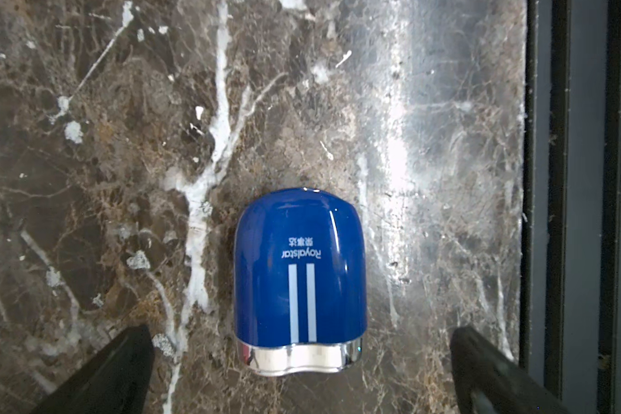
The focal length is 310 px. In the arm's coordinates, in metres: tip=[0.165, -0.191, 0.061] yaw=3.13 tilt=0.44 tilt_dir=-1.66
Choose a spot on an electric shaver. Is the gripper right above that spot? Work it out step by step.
Electric shaver: pixel (299, 268)
Where the gripper would land: (298, 305)
Gap right in the image ≈ 0.000 m
Gap up in the image ≈ 0.013 m
Image right, in the arm's axes = (cos(yaw), sin(yaw)) = (cos(3.13), sin(3.13)) = (-1.000, 0.012)
Image up, in the arm's axes = (-sin(yaw), cos(yaw)) = (-0.012, -1.000)
Move = gap right × image right + gap up × image up = 0.000 × (-1.000, 0.012) + 0.013 × (-0.012, -1.000) = (0.000, -0.013) m
New position = tip + move = (0.165, -0.191) + (0.000, -0.013) = (0.165, -0.204) m
Distance to move = √(0.000² + (-0.013)²) = 0.013 m
Lined up (within 0.02 m)? 0.013 < 0.02, so yes
